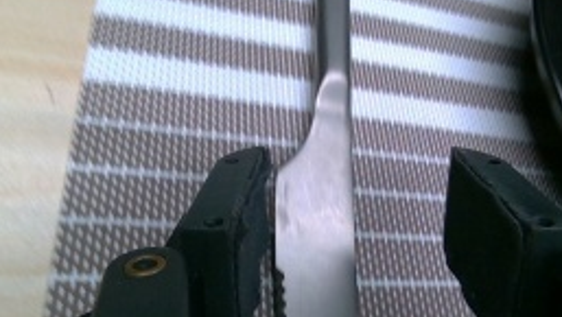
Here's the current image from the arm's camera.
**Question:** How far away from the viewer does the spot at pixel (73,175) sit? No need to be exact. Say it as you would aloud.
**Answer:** Eleven centimetres.

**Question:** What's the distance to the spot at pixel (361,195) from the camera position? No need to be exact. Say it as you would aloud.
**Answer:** Thirteen centimetres.

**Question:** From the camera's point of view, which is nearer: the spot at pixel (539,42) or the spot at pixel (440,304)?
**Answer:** The spot at pixel (440,304).

